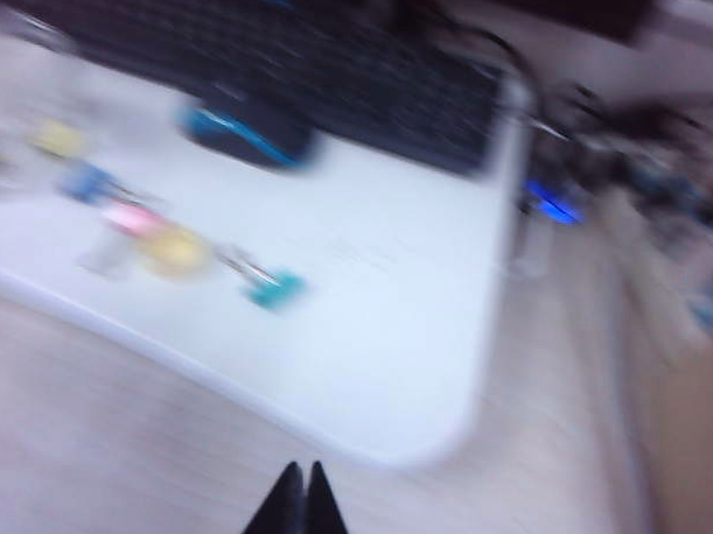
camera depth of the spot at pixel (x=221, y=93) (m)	0.359
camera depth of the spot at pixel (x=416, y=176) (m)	0.401
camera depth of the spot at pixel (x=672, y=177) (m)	0.475
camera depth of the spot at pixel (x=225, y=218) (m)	0.332
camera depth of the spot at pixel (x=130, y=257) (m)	0.297
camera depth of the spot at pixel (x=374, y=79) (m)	0.431
